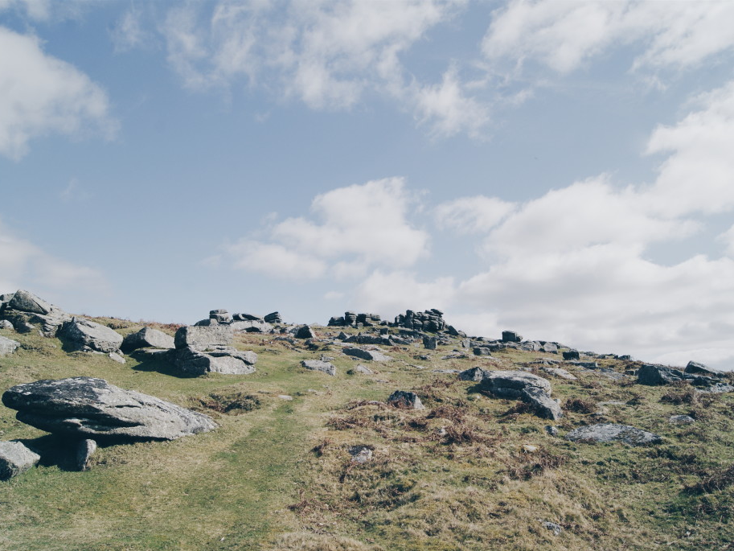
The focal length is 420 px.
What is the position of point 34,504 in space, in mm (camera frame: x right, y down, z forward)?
(-12623, 8735, 15785)

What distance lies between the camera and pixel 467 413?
30.6 meters

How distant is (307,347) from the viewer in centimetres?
5585

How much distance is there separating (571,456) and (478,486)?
22.6 feet

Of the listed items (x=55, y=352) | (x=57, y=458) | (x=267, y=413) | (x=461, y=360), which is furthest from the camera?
(x=461, y=360)

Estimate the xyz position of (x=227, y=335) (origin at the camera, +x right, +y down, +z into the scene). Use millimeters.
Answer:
(-15012, 6580, 45080)

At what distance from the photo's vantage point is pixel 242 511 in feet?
55.1

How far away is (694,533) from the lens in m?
15.3

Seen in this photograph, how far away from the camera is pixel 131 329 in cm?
4603

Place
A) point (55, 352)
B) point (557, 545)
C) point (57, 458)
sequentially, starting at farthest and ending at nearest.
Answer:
point (55, 352)
point (57, 458)
point (557, 545)

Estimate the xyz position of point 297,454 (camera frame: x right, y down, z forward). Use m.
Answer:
(-3.71, 9.49, 22.19)

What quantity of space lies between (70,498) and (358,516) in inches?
452

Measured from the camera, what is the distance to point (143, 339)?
39.3 m

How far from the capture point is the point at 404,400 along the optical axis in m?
31.4

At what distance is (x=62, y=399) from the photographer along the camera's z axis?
19.2 m

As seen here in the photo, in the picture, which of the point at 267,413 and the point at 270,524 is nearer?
the point at 270,524

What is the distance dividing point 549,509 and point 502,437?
8.11 metres

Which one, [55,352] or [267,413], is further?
[55,352]

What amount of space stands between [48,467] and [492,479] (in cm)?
2008

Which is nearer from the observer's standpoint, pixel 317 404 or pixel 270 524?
pixel 270 524

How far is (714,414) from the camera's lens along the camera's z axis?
27005 mm

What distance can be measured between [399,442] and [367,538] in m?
9.13

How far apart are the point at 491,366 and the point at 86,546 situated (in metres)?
42.9
